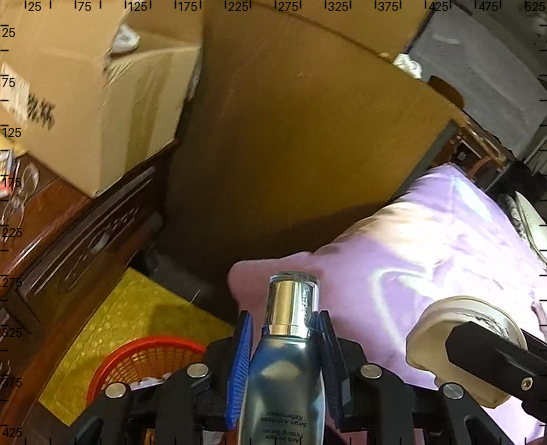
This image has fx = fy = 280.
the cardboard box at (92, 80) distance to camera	21.1 centimetres
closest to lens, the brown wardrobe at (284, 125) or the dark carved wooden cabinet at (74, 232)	the dark carved wooden cabinet
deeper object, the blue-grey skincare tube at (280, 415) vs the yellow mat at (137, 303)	the yellow mat
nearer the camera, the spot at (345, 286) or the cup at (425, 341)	the cup at (425, 341)
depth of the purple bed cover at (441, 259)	33.4 centimetres
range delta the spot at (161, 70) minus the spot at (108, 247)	-13.1 centimetres
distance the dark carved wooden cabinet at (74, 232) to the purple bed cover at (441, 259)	51.9 centimetres
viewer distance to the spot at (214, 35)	38.5 centimetres
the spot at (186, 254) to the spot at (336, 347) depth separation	61.3 centimetres
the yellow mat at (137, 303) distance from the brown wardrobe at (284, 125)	43.8 centimetres
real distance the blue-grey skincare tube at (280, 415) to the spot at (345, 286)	17.9 centimetres
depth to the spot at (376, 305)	23.5 centimetres
